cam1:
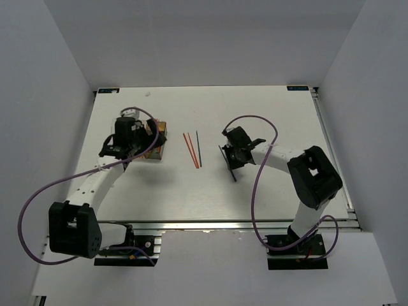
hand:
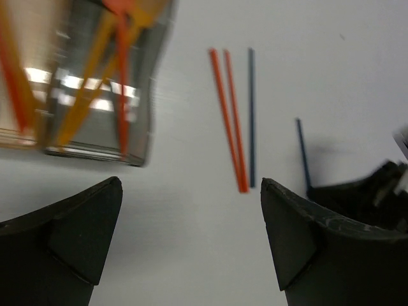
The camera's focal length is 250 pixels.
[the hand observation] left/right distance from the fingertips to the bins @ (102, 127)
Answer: 90 mm left
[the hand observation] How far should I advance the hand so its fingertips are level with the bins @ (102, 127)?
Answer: 94 mm
